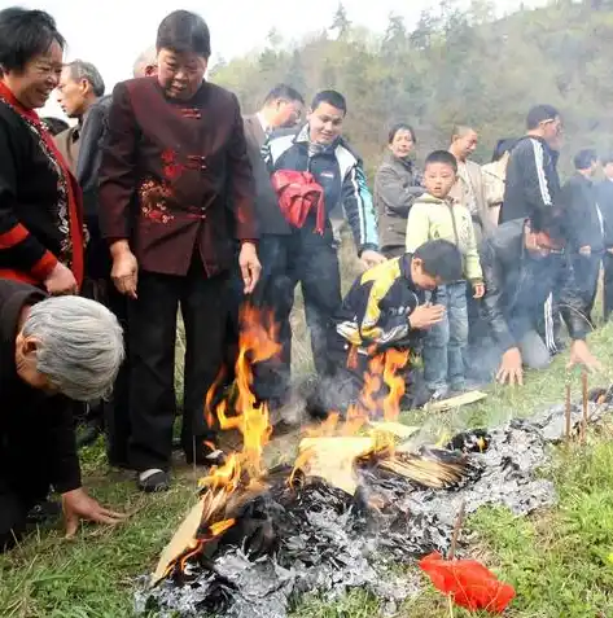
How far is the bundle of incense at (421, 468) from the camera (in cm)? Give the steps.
Endpoints: (377, 465), (462, 475)
Actual span ≈ 37.1 cm
Apparent span = sqrt((462 - 377)^2 + (475 - 465)^2) = 86 px
Focal length ≈ 720 px
Distance from the camera = focal length * actual span / apparent span = 720 * 37.1 / 86 = 310.6 cm
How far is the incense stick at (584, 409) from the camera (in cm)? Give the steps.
Endpoints: (585, 372), (583, 440)
Actual span ≈ 30.2 cm
Apparent span = sqrt((585 - 583)^2 + (440 - 372)^2) = 68 px
Distance from the camera = focal length * actual span / apparent span = 720 * 30.2 / 68 = 319.8 cm
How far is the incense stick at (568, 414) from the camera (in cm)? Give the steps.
Endpoints: (568, 383), (568, 439)
Actual span ≈ 24.8 cm
Apparent span = 439 - 383 = 56 px
Distance from the camera = focal length * actual span / apparent span = 720 * 24.8 / 56 = 318.9 cm
